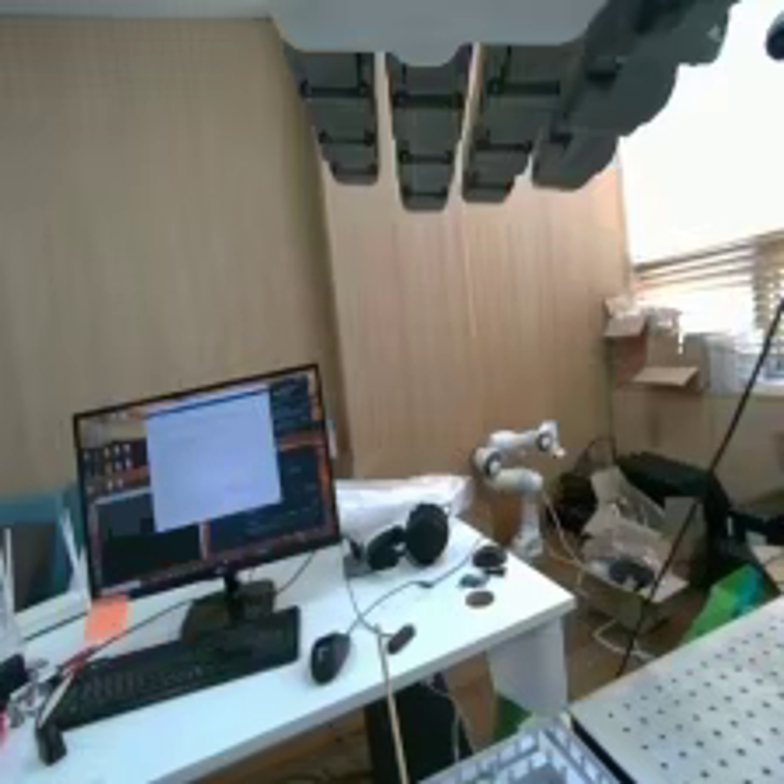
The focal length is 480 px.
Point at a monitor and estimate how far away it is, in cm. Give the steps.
Location: (180, 488)
Edge pixels: (87, 499), (330, 469)
Apparent size = √((330 - 87)² + (499 - 469)²) = 245 px
Real size ≈ 51.9 cm
Distance = focal length × real size / apparent size = 480 × 51.9 / 245 = 101.7 cm
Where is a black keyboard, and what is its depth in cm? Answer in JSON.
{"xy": [99, 691], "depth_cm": 86.1}
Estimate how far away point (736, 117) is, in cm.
259.9
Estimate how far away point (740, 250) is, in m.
2.619
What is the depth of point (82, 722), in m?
0.809
